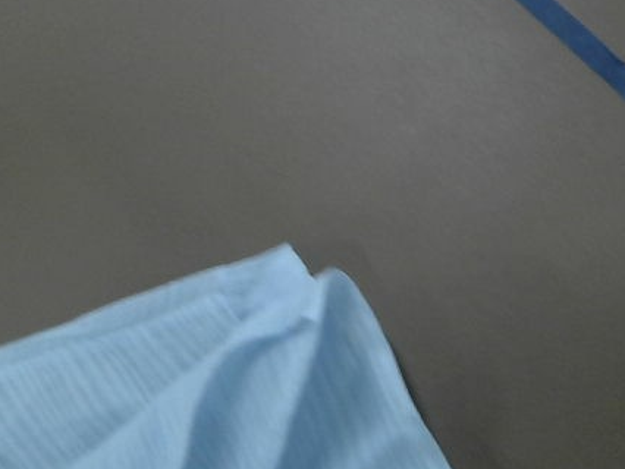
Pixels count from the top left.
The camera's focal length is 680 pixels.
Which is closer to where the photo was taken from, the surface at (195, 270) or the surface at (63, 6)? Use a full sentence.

In the depth comparison of the surface at (195, 270) and the surface at (63, 6), the closer one is the surface at (195, 270).

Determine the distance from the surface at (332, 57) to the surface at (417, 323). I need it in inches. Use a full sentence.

The real-world distance between the surface at (332, 57) and the surface at (417, 323) is approximately 4.6 inches.

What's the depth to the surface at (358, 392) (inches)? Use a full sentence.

The surface at (358, 392) lies at roughly 9.5 inches from the camera.

